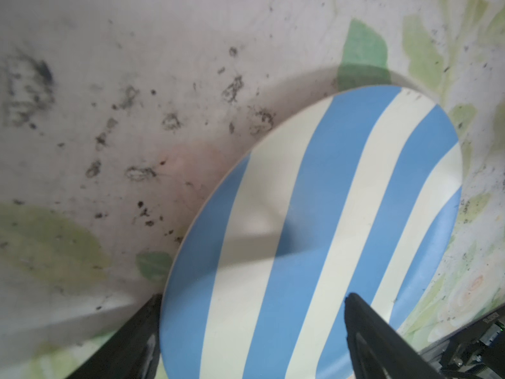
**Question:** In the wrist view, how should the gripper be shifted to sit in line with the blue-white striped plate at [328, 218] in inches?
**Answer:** 1.4 inches to the right, 1.0 inches up.

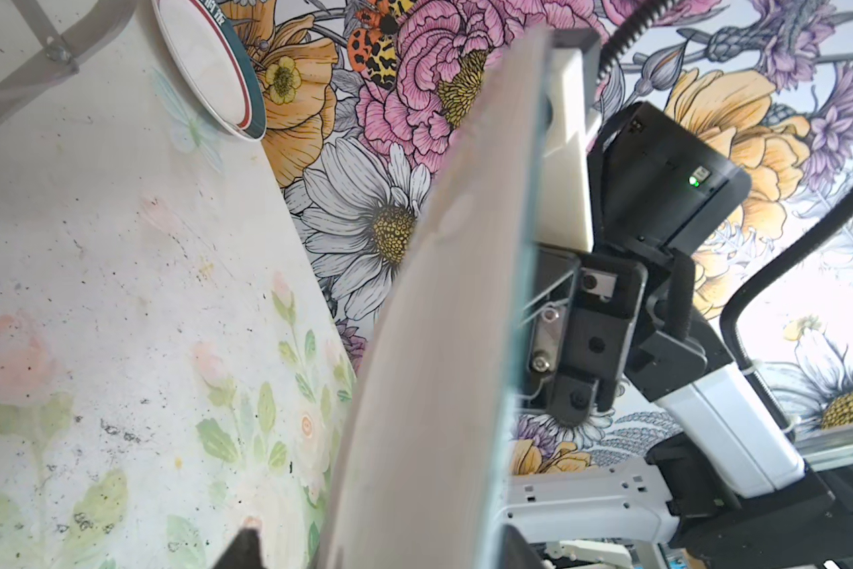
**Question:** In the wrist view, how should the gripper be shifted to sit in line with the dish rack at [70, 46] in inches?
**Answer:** 6.4 inches to the left, 3.6 inches up.

